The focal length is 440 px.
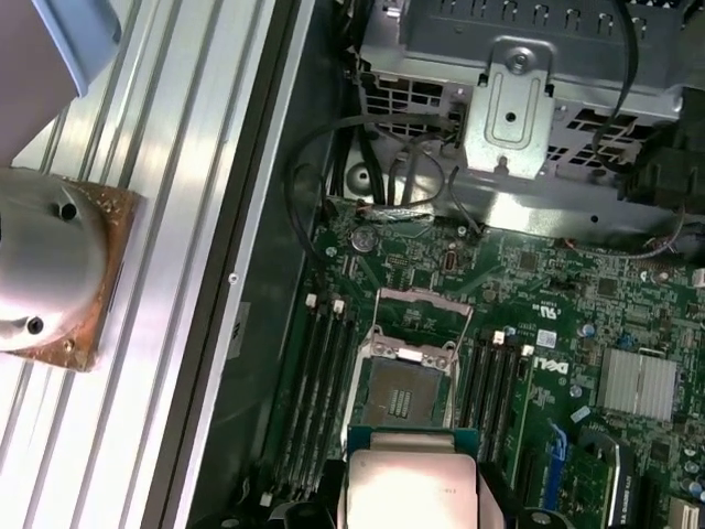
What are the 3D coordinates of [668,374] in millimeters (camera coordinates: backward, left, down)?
(-296, -215, 72)

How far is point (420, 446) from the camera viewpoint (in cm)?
15.1

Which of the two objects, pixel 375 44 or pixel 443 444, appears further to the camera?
pixel 375 44

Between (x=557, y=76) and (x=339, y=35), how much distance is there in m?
0.136

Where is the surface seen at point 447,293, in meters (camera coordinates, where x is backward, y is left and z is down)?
(-0.328, -0.071, 0.018)

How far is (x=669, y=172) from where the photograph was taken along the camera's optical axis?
253mm

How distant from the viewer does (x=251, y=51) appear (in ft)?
1.317

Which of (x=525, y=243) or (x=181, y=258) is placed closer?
(x=525, y=243)

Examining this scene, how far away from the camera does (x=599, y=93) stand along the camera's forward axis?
0.258m

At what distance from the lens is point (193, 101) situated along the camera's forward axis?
1.304 feet

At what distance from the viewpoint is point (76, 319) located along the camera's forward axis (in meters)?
0.356

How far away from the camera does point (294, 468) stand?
1.042 feet

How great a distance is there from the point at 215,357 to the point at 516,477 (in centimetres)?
23.5

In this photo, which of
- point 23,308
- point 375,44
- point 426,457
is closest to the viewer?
point 426,457

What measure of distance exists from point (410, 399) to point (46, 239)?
0.289 metres

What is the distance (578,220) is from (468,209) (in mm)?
85

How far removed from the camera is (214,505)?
0.256 metres

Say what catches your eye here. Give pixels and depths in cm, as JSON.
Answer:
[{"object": "metal drive cage", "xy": [519, 67], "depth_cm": 26.3}, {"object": "silver heatsink", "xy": [637, 386], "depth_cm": 29.6}, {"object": "flat square silvery-grey cpu", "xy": [409, 479], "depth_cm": 14.6}]
